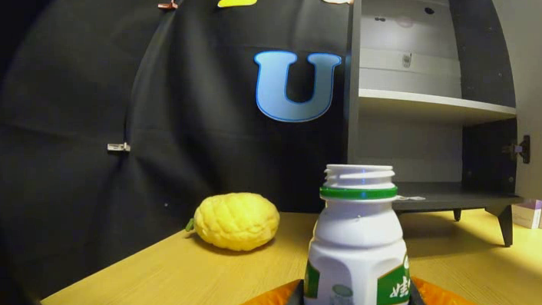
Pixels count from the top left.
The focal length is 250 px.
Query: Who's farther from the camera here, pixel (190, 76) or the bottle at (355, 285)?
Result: Pixel (190, 76)
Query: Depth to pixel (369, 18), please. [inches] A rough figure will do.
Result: 23 in
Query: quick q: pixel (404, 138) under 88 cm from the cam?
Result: Yes
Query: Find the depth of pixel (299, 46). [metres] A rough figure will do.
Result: 0.79 m
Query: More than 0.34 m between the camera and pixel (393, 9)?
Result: Yes
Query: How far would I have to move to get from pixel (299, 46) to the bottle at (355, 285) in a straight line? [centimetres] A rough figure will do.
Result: 85 cm
